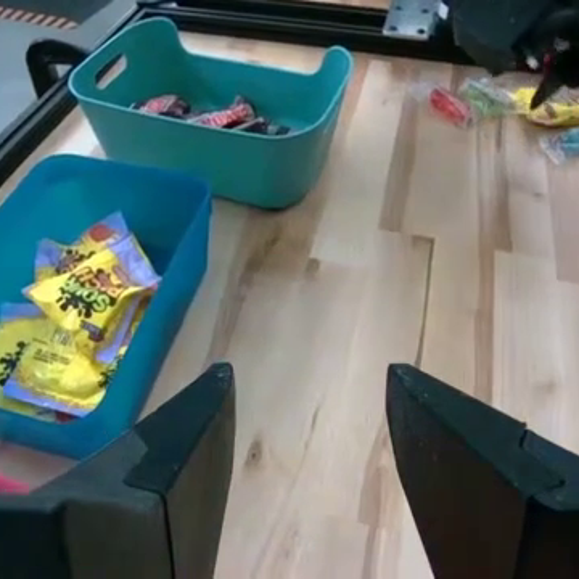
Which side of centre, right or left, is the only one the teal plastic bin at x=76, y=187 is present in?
left
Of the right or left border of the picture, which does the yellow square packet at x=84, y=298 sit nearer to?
left
